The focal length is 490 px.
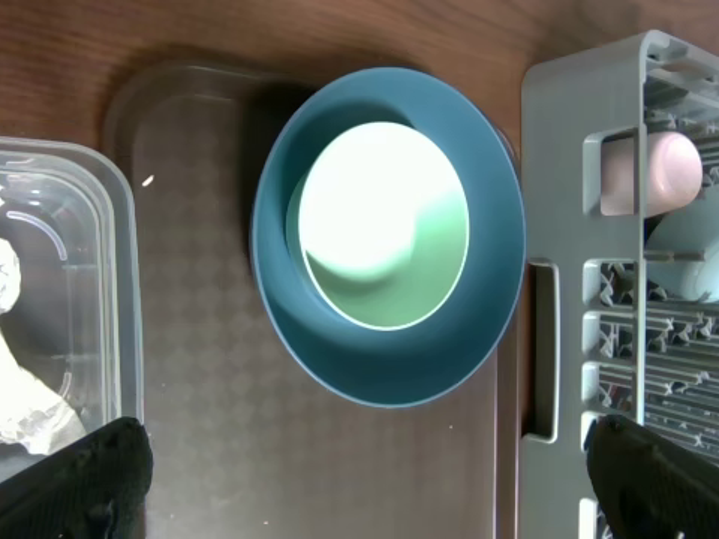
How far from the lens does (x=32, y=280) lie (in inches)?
8.97

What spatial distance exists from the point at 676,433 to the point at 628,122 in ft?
1.068

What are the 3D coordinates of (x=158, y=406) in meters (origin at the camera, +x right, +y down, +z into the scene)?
(-0.109, 0.074, 0.264)

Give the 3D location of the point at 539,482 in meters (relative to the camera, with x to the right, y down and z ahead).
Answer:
(0.155, 0.183, 0.411)

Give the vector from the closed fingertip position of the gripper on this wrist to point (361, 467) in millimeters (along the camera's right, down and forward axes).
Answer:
(1, 104, 241)

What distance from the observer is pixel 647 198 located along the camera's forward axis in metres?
0.357

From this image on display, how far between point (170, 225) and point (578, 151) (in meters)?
0.302

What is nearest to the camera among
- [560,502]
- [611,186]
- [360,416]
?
[360,416]

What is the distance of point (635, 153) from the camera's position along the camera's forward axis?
13.39 inches

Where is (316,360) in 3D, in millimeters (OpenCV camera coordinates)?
(-24, 52, 279)

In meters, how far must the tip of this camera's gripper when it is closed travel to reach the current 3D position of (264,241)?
0.177

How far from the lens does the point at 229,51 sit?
0.282 meters

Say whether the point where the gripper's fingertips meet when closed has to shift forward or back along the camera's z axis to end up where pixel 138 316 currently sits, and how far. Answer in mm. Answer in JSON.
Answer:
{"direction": "forward", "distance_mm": 152}

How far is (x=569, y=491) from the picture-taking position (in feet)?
1.275

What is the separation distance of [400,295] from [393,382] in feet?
0.182

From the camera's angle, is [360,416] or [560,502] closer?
[360,416]

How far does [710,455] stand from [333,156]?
50.7 cm

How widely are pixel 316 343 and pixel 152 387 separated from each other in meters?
0.094

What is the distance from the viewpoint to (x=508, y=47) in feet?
1.335

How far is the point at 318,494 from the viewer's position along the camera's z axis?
31.9 cm

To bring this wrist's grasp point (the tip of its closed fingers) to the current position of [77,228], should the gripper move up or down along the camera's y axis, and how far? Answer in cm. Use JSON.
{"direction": "up", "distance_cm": 5.4}

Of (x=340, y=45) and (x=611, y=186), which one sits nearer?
(x=340, y=45)

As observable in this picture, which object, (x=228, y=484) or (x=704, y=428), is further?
(x=704, y=428)

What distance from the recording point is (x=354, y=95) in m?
0.280

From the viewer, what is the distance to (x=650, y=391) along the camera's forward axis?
0.504 meters

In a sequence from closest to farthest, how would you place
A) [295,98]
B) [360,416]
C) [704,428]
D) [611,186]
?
[295,98]
[360,416]
[611,186]
[704,428]

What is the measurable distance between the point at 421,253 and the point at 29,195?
22.2cm
